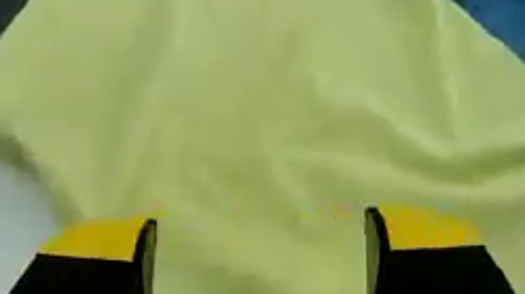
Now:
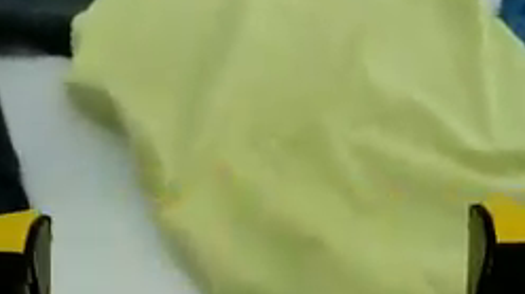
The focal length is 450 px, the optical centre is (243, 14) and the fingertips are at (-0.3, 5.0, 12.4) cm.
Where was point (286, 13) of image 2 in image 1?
[215, 19]
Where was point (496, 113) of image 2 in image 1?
[457, 109]
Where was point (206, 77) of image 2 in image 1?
[128, 103]
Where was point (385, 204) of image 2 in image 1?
[333, 228]
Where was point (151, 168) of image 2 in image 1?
[70, 217]
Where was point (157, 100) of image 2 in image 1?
[75, 136]
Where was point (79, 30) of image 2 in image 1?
out of view
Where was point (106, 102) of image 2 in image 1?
[17, 147]
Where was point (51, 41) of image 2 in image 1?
out of view
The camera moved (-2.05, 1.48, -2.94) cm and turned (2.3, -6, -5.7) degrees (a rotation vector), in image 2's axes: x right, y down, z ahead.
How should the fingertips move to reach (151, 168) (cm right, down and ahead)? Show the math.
Same point in image 1: (70, 217)
Lens distortion: too large to triangulate
Estimated depth ≈ 20.7 cm
Right of the camera ≈ -4.5 cm
Down from the camera ≈ 7.5 cm
Offset = (right, down, depth) - fingertips = (-4.5, 7.5, 20.7) - (-0.3, 5.0, 12.4) = (-4.2, 2.5, 8.3) cm
Between the fingers? no
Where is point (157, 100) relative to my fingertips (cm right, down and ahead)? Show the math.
Same point in image 1: (75, 136)
Lens distortion: too large to triangulate
Estimated depth ≈ 25.7 cm
Right of the camera = (x - centre x) * depth / focal length = (157 - 243) * 25.7 / 450 = -4.9 cm
Down from the camera = (y - centre y) * depth / focal length = (100 - 14) * 25.7 / 450 = 4.9 cm
Offset = (right, down, depth) - fingertips = (-4.9, 4.9, 25.7) - (-0.3, 5.0, 12.4) = (-4.6, -0.1, 13.3) cm
Between the fingers? no
